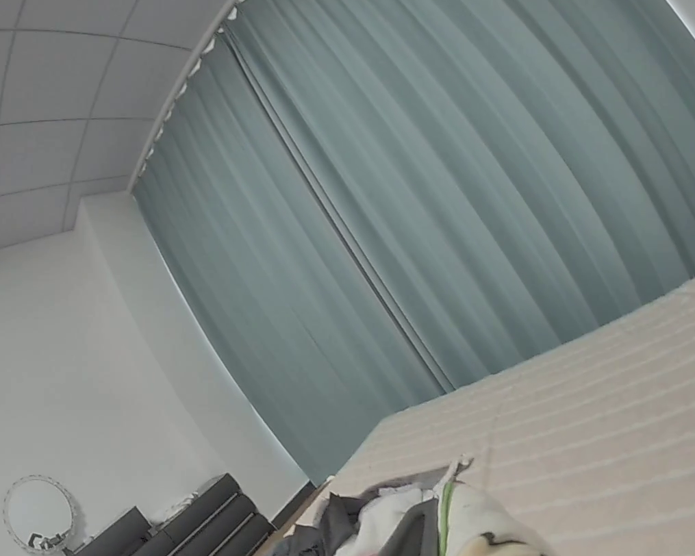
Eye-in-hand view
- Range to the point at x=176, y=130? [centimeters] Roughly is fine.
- 248 cm.
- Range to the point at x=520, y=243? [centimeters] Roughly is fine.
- 134 cm.
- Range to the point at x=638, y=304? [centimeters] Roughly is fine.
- 109 cm.
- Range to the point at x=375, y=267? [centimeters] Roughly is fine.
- 176 cm.
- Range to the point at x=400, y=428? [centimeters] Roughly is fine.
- 138 cm.
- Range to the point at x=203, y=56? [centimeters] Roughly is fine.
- 219 cm.
